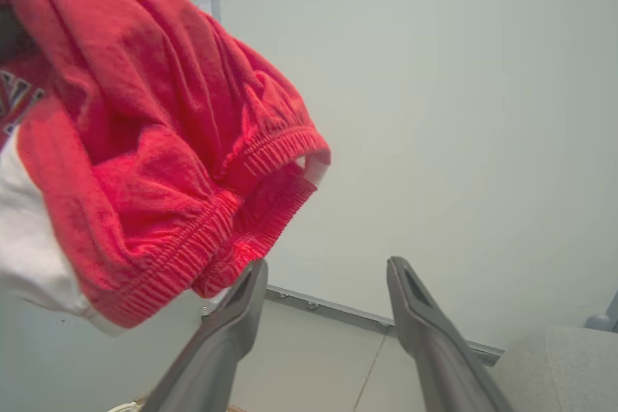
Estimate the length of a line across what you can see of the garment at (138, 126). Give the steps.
Real span ≈ 13.1 cm
Opposite edges: (13, 288), (218, 24)
Span in the image = sqrt((218 - 13)^2 + (288 - 24)^2) = 334 px
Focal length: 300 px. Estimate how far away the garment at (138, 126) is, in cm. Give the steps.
Distance = focal length * real span / span in the image = 300 * 13.1 / 334 = 11.8 cm
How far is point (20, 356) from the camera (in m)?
0.70
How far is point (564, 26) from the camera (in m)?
0.45
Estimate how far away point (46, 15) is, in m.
0.10
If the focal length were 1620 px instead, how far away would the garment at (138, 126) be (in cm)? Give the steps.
Distance = focal length * real span / span in the image = 1620 * 13.1 / 334 = 63.5 cm
